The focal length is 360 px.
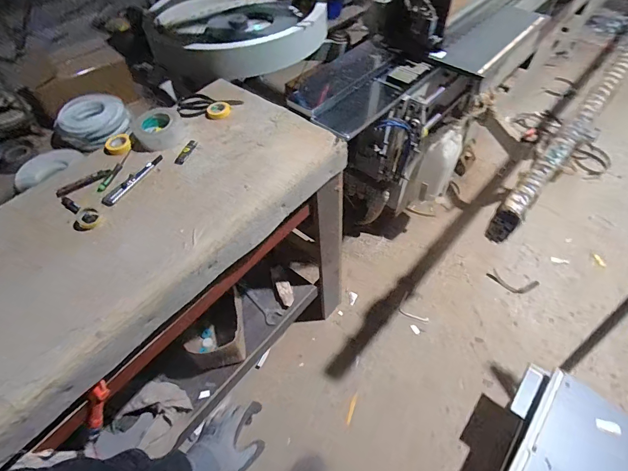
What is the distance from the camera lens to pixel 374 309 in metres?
1.737

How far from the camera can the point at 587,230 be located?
80.80 inches

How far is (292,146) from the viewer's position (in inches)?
37.18

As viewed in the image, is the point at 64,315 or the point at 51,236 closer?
the point at 64,315

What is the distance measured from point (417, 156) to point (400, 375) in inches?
37.41

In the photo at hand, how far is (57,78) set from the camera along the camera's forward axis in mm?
2041

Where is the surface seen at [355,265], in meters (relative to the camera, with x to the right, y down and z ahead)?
(0.218, 0.153, 1.882)

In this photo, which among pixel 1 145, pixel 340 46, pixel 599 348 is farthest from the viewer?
pixel 1 145

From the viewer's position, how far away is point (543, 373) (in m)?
1.245

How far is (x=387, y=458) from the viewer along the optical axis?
1.381 m

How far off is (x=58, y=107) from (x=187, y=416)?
6.839ft

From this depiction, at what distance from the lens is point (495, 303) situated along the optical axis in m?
1.719

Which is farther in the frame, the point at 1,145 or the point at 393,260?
the point at 1,145

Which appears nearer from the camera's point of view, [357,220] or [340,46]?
[340,46]

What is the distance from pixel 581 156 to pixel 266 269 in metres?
2.149

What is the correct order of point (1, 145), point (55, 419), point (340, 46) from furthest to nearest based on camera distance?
point (1, 145) → point (340, 46) → point (55, 419)

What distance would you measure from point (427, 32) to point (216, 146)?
759 mm

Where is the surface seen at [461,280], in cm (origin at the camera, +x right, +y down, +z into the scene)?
(73.2, 22.5, 180.1)

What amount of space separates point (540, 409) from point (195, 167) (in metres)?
1.262

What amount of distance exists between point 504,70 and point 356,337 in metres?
1.682

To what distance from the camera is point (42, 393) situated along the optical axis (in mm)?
603

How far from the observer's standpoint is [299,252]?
173.4 centimetres

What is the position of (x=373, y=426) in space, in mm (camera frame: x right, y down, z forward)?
(236, 756, 1449)
